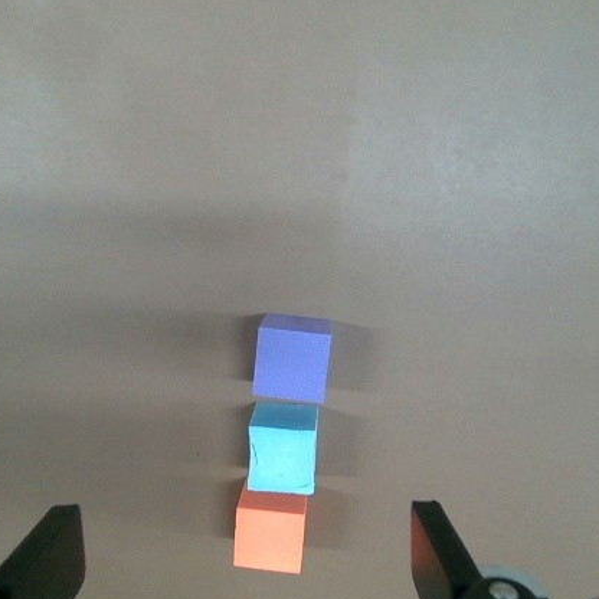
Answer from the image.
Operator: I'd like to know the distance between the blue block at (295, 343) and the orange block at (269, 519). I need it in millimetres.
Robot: 164
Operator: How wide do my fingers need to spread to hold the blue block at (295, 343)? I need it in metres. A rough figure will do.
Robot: 0.06
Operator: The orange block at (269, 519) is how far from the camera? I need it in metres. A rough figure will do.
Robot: 0.49
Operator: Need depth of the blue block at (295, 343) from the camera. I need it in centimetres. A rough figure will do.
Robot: 46
